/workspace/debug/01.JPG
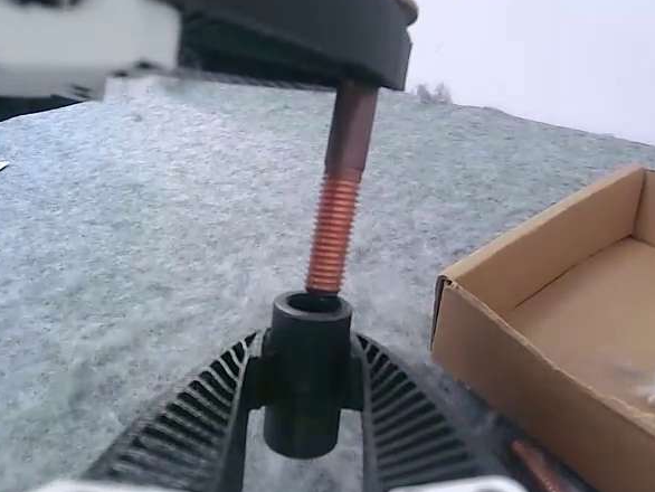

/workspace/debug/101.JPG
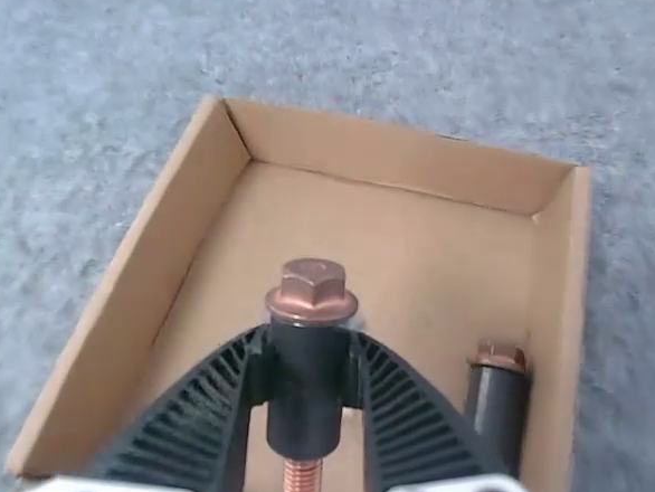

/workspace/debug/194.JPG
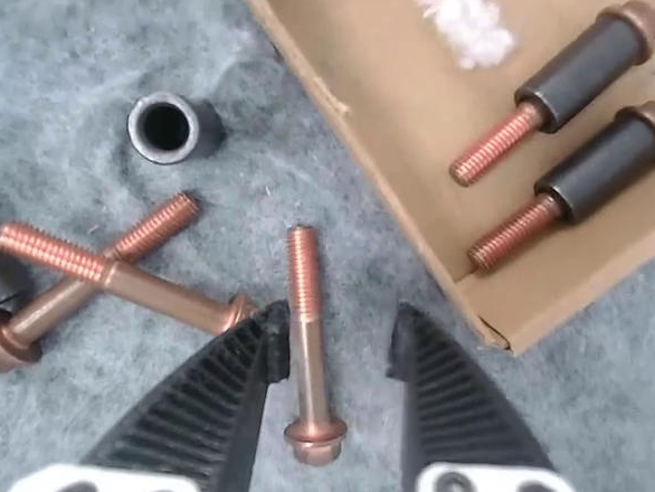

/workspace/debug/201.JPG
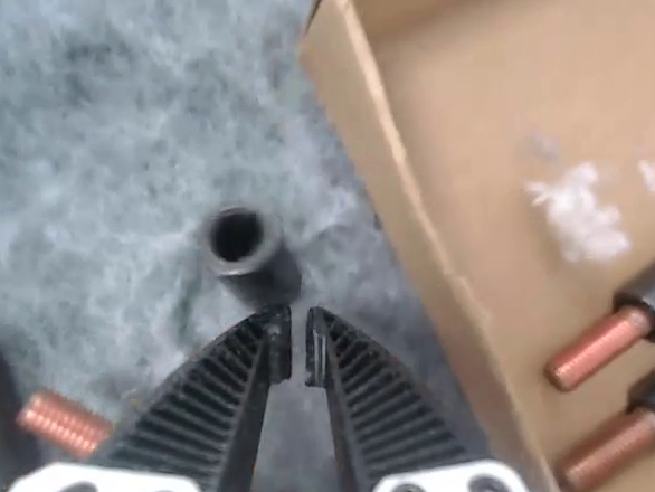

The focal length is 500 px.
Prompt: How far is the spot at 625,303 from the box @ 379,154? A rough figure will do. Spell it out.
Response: four inches

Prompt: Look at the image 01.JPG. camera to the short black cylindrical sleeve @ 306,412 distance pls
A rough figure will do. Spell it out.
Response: four inches

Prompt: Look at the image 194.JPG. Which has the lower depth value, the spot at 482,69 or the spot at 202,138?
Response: the spot at 202,138

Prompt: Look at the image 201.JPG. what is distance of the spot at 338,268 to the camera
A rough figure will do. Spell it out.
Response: five inches

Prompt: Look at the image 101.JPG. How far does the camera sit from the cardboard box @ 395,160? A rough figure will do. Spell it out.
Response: eight inches

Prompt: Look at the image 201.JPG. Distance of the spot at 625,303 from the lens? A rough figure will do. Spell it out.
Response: six inches

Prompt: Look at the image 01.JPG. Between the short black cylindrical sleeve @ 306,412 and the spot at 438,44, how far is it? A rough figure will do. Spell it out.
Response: seventeen inches

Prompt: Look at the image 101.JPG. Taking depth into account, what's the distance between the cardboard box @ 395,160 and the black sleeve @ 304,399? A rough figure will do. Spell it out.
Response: five inches

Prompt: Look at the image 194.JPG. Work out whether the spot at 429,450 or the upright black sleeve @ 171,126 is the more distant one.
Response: the upright black sleeve @ 171,126

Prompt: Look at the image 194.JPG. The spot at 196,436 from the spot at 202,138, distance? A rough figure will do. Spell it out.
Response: three inches

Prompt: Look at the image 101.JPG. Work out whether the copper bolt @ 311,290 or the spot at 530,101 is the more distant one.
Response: the spot at 530,101

